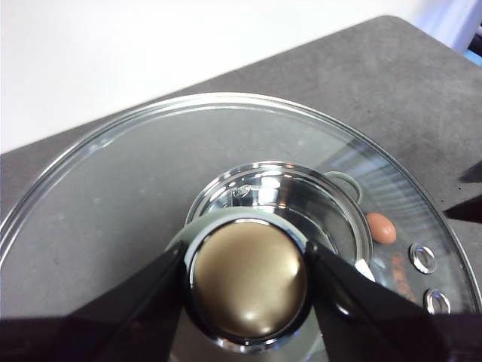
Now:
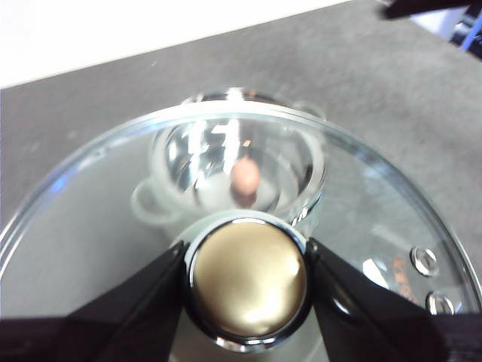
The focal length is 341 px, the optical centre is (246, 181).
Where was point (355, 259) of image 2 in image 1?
hidden
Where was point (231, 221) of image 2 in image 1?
moved
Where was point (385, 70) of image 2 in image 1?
[413, 104]
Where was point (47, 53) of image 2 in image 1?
[68, 116]
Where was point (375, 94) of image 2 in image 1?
[405, 134]
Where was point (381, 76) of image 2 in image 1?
[409, 111]
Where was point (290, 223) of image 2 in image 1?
hidden
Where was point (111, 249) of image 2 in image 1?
hidden
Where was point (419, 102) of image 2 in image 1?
[453, 141]
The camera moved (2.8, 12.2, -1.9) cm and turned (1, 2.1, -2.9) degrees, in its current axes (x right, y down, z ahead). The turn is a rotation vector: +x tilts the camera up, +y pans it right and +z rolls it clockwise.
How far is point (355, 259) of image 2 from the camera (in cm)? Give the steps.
Match in image 1: hidden, so can't triangulate
Estimated depth ≈ 49.4 cm
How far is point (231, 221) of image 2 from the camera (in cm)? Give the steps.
Match in image 1: it moved, so can't triangulate
Estimated depth ≈ 11.6 cm
